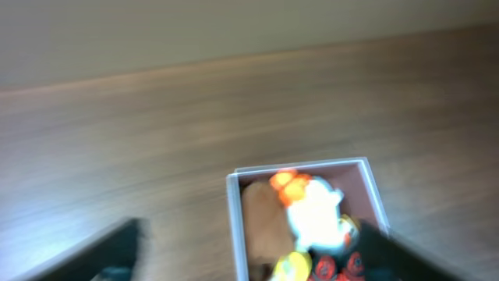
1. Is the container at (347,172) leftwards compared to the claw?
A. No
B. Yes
A
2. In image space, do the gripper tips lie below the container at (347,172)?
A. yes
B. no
A
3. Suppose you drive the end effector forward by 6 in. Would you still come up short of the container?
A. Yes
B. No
A
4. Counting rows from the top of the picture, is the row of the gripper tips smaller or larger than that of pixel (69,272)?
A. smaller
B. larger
A
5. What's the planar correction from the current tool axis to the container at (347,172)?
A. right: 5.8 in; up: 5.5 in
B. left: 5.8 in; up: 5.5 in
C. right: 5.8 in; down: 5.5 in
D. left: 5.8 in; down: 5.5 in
C
